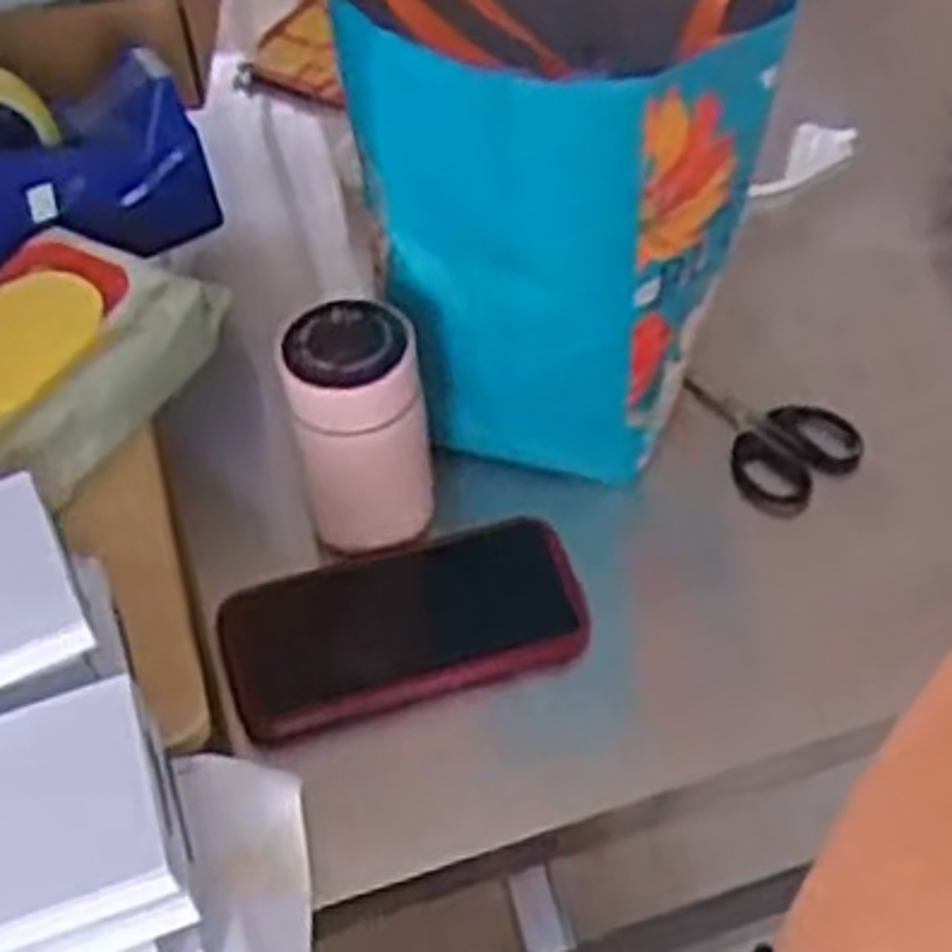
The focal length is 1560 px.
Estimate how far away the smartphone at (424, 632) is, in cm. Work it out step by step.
Edge pixels: (226, 677), (576, 577)
Actual size across the view ≈ 17.5 cm
Apparent size = √((576 − 226)² + (677 − 577)²) = 364 px
Distance from the camera = focal length × actual size / apparent size = 1560 × 17.5 / 364 = 75.0 cm
